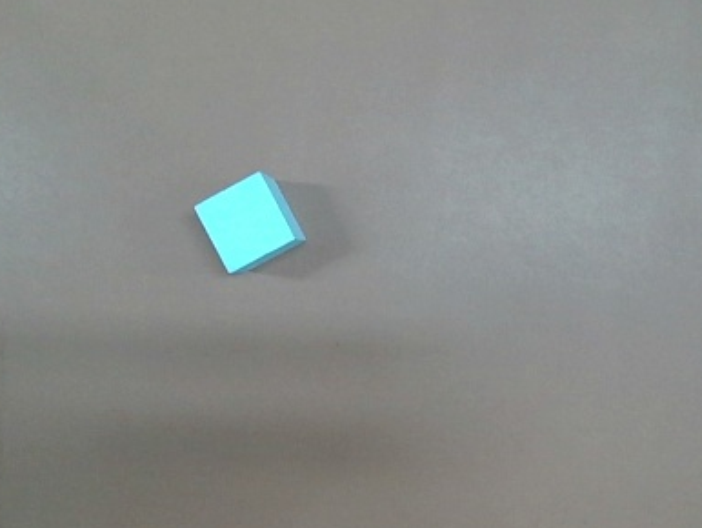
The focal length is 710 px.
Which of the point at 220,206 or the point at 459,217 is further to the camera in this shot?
the point at 459,217

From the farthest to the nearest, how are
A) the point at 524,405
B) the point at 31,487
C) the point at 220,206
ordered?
1. the point at 31,487
2. the point at 524,405
3. the point at 220,206

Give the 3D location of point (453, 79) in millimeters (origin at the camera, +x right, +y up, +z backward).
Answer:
(87, 154, -600)

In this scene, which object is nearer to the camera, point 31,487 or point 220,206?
point 220,206

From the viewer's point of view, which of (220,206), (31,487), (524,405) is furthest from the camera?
(31,487)

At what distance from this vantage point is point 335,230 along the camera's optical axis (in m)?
0.613

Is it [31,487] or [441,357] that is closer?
[441,357]

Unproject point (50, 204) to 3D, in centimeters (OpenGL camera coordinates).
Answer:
(-26.0, 5.0, -64.1)

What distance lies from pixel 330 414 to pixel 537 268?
0.724 ft

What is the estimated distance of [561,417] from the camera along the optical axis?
59.4 centimetres

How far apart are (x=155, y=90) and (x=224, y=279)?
0.171 metres

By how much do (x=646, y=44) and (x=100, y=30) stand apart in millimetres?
460

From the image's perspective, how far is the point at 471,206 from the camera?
60.0cm

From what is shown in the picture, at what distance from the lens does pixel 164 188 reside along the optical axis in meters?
0.629

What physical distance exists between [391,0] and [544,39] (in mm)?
131

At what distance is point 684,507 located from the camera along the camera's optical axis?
583mm

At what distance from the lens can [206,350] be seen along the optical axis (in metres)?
0.627

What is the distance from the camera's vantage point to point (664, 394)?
1.916 feet

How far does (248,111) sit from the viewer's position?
62.0 cm

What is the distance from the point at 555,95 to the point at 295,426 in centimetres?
36.2

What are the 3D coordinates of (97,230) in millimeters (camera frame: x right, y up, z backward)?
(-219, 28, -636)

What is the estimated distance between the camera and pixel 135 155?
632 mm

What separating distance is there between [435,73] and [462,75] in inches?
0.90
